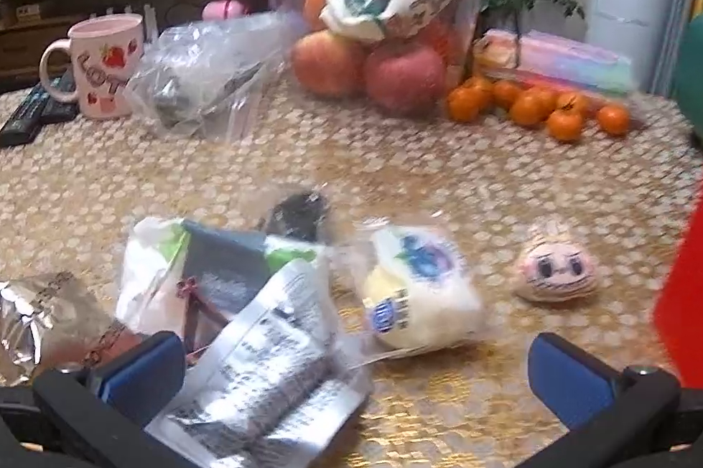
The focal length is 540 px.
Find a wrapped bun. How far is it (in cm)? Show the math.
Pixel: (421, 288)
Opposite edges: (359, 298), (467, 269)
Span in pixels = √((467 − 359)² + (298 − 269)²) = 112 px
Real span ≈ 5.6 cm
Depth = focal length × real span / span in pixels = 540 × 5.6 / 112 = 27.0 cm
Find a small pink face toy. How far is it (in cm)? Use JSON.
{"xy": [556, 274], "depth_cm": 28.9}
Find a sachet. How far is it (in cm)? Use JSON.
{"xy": [263, 367], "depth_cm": 20.6}
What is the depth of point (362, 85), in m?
0.52
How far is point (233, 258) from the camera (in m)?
0.26
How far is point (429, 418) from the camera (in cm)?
23.5
